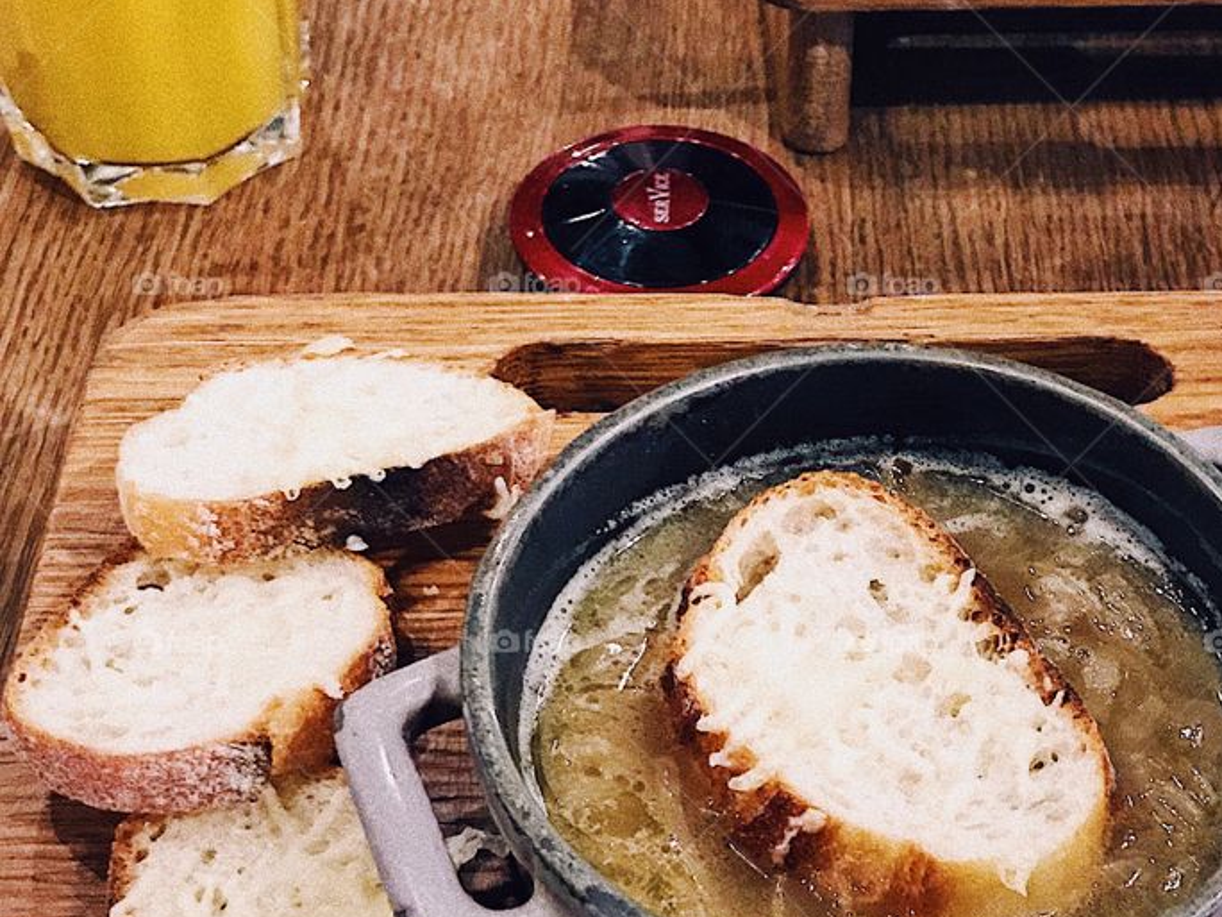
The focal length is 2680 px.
Nearer to camera: the surface at (1115,549), or the surface at (410,252)?

the surface at (1115,549)

how far is the toasted baguette slice near (885,715) from the surface at (93,494) in real life
[cm]

20.0 cm

The toasted baguette slice near (885,715) and the surface at (93,494): which of them is farther from the lens?

the surface at (93,494)

What is the depth value of the surface at (242,857)? [cm]

51.4 cm

Now find how far the surface at (1115,549) is from the surface at (242,857). [cm]

18.0 cm

